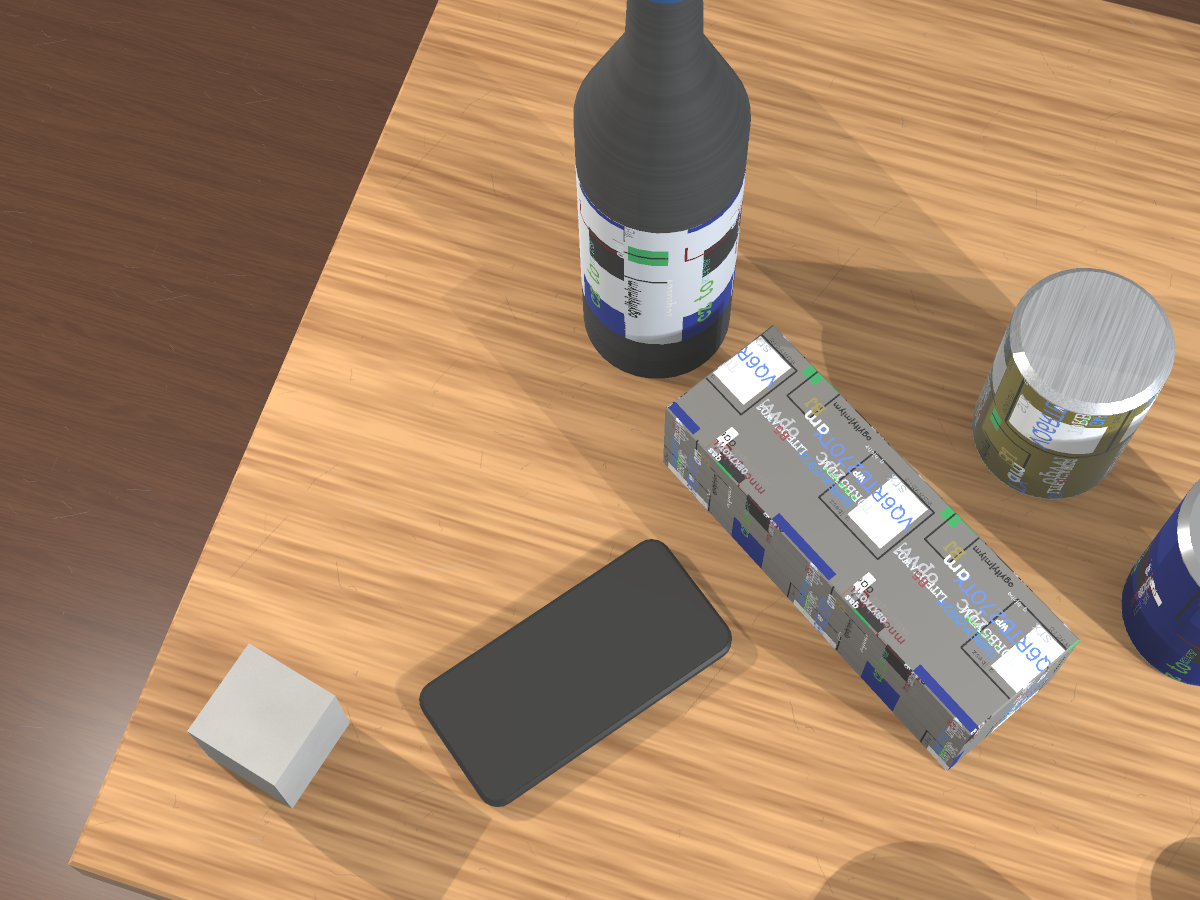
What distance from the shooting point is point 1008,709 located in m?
0.855

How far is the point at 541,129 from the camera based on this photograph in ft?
3.356

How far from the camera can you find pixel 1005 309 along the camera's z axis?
97.6 cm

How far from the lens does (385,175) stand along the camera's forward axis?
3.324 feet

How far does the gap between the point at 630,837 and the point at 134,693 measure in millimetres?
778

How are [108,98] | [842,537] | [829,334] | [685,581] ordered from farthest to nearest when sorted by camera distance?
[108,98] → [829,334] → [685,581] → [842,537]

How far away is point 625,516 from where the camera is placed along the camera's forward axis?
36.81 inches

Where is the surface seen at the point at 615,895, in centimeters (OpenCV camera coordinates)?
(0.7, 20.3, 86.3)

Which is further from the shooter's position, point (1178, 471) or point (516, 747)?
point (1178, 471)

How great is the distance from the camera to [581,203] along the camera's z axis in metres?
0.851

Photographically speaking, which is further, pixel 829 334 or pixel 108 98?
pixel 108 98

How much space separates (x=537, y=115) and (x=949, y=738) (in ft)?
1.334

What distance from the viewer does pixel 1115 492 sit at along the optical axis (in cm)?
93.6

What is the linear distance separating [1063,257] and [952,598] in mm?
235

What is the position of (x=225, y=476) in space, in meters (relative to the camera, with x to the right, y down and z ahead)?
(-0.320, 0.023, 1.617)

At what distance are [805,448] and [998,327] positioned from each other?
16.0cm

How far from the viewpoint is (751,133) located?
102.0 cm

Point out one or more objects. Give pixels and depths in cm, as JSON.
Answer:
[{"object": "phone", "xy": [574, 672], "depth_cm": 89.6}, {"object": "box", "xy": [863, 546], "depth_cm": 85.5}]
